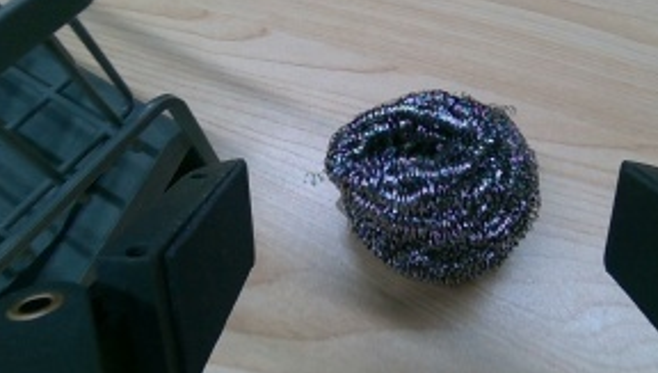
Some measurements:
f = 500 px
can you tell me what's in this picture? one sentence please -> a shiny metal scouring pad sits on a light wood-grain surface between two dark gripper fingers, with part of a dark rack or basket at the left.
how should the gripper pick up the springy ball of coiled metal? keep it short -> squeeze gently from both sides
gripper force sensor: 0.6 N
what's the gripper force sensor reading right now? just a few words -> it reads 0.6 N
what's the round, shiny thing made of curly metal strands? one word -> scourer
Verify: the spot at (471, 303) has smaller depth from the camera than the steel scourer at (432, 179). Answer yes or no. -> No
